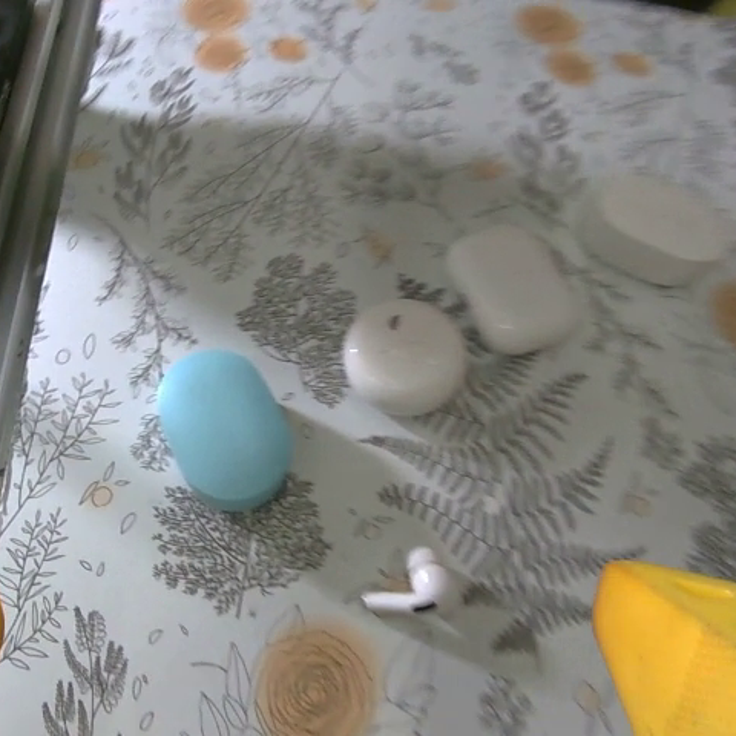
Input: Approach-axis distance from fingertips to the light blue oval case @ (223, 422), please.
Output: 11.0 centimetres
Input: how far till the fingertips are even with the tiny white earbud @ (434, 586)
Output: 7.9 centimetres
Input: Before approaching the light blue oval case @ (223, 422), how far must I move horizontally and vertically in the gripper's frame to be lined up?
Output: left by 2.4 centimetres and down by 3.3 centimetres
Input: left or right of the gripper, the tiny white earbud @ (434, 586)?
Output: right
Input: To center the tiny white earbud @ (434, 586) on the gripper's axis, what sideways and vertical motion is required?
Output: right by 4.7 centimetres and down by 7.8 centimetres
